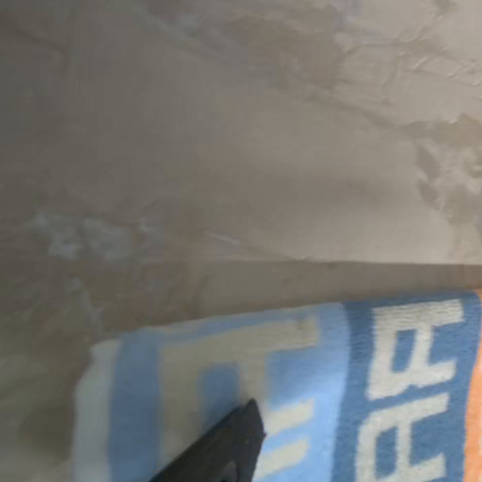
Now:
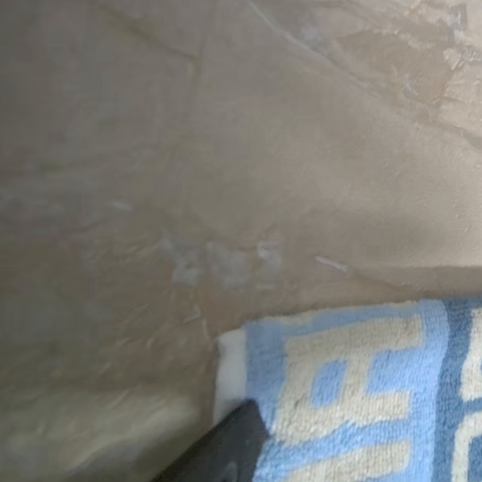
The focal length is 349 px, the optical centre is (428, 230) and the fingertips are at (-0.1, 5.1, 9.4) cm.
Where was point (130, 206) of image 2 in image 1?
[0, 186]
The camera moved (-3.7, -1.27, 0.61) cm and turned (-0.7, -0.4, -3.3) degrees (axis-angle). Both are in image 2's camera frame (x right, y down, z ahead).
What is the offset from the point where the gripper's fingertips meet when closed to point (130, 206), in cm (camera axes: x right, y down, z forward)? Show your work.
In image 1: (0, 186)
Lens distortion: small
Corrected for the turn = (0, 186) rotated by (0.7, 0.4, 3.3) degrees = (9, 158)
Parallax in x = 9 - 130 = -121 px
Pixels from centre = 9 - 428 = -419 px
Depth = (focal length * move right - pixels from centre * move ahead) / parallax = (349 * (-3.7) - (-419) * 0.61) / (-121) = (-1291.3 - (-255.59)) / (-121) = -1035.71 / (-121) = 8.6 cm
Right of the camera = (x - centre x) * depth / focal length = (130 - 428) * 8.6 / 349 = -7.3 cm
Down from the camera = (y - centre y) * depth / focal length = (206 - 230) * 8.6 / 349 = -0.6 cm
Offset = (right, down, depth) - fingertips = (-7.3, -0.6, 8.6) - (-0.1, 5.1, 9.4) = (-7.2, -5.7, -0.8) cm
Between the fingers? no
